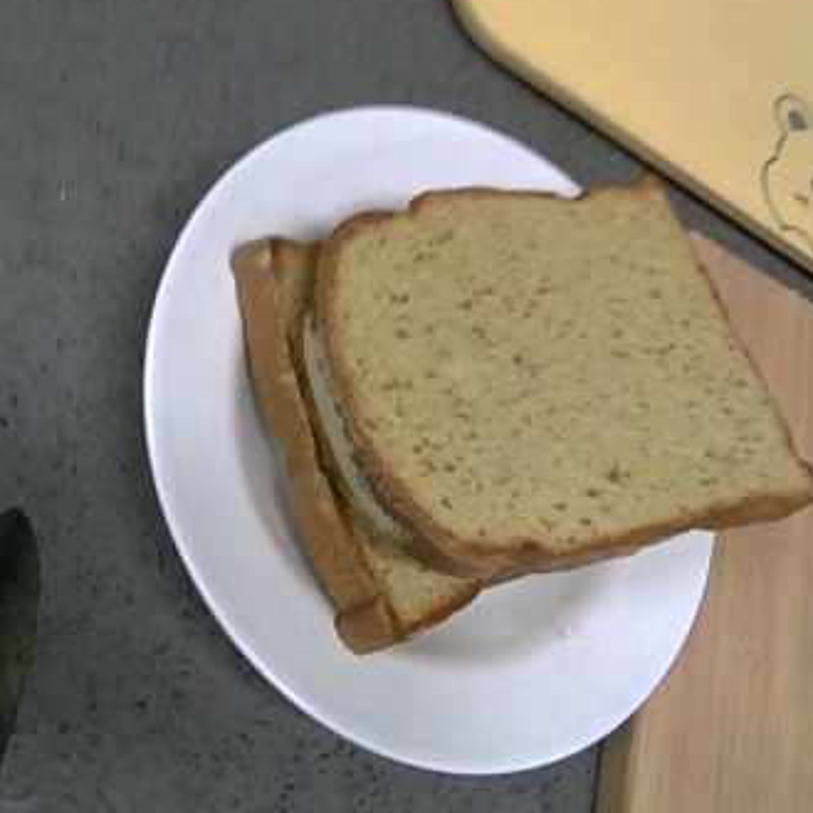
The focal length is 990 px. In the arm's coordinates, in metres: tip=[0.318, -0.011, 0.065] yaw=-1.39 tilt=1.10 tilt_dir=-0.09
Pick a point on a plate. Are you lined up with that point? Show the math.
Plate: at (520, 680)
Where the gripper would land, going straight down: (38, 766)
Error right in the image ≈ 0.127 m
Error up in the image ≈ 0.031 m
Image right, in the arm's axes = (cos(yaw), sin(yaw)) = (cos(-1.39), sin(-1.39)) = (0.180, -0.984)
Image up, in the arm's axes = (-sin(yaw), cos(yaw)) = (0.984, 0.180)
Move = error right × image right + error up × image up = 0.127 × (0.180, -0.984) + 0.031 × (0.984, 0.180) = (0.053, -0.119) m
Target = tip + move = (0.318, -0.011) + (0.053, -0.119) = (0.371, -0.130) m
Distance to move = √(0.053² + (-0.119)²) = 0.130 m
Lined up (within 0.02 m)? 0.130 ≥ 0.02, so no
